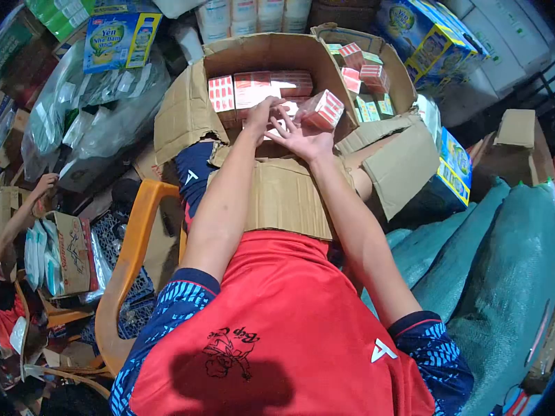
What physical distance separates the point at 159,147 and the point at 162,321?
1.442 feet

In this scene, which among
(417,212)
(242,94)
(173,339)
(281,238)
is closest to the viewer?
(173,339)

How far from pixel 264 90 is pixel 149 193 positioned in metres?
0.431

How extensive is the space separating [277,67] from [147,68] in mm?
463

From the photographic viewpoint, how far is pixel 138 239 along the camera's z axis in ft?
1.187

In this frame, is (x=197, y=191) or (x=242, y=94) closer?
(x=197, y=191)

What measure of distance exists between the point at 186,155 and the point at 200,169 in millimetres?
63

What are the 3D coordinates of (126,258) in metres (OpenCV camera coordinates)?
(-0.311, 0.104, 0.353)

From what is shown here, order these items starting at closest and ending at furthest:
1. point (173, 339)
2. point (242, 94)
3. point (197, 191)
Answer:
1. point (173, 339)
2. point (197, 191)
3. point (242, 94)

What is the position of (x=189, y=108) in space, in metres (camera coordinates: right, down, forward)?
(-0.215, -0.247, 0.455)

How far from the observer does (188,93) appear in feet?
1.502

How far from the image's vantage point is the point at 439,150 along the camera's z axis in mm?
566

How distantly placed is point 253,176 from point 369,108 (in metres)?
0.560

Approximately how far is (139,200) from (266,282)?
0.309 meters

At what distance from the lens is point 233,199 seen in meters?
0.338

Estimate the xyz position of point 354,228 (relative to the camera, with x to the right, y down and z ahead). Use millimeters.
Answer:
(137, 36, 361)

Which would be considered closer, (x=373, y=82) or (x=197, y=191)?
(x=197, y=191)

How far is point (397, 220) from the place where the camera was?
824 millimetres

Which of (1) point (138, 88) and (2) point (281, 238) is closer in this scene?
(2) point (281, 238)

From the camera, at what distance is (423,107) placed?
1.928ft

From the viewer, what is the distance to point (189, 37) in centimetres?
63.3

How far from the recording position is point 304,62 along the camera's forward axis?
591 millimetres

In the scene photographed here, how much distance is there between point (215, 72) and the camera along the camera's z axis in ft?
1.808
